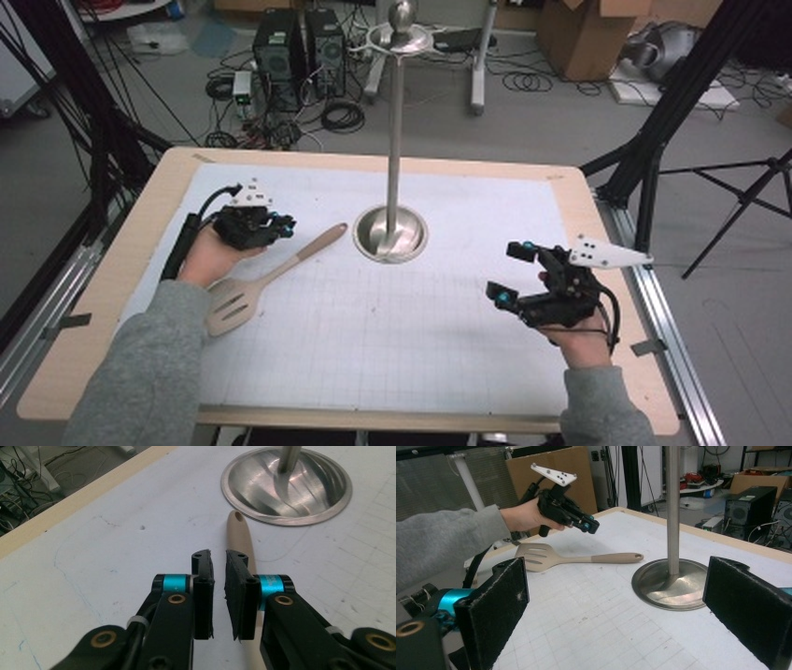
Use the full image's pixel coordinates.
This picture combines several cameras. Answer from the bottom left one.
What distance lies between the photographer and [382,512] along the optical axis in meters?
0.205

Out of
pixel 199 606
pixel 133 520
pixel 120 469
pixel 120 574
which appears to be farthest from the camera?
pixel 120 469

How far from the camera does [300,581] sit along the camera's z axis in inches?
6.86

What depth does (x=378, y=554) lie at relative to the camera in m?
0.180

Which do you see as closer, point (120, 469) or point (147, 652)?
point (147, 652)

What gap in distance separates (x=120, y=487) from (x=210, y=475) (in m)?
0.125

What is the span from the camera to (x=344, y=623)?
152mm

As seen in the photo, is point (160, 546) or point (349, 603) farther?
point (160, 546)

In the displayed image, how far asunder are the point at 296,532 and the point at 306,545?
18mm

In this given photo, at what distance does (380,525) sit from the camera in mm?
197

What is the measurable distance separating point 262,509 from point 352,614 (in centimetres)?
12.5

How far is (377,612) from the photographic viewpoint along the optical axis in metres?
0.154

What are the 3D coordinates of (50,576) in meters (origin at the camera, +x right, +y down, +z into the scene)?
(-0.152, 0.020, 0.206)

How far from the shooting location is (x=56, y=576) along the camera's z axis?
0.205m

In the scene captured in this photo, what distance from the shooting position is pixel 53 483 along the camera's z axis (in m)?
1.286

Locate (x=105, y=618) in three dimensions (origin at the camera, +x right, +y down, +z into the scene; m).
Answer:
(-0.080, 0.053, 0.175)

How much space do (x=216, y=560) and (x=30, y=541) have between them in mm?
222
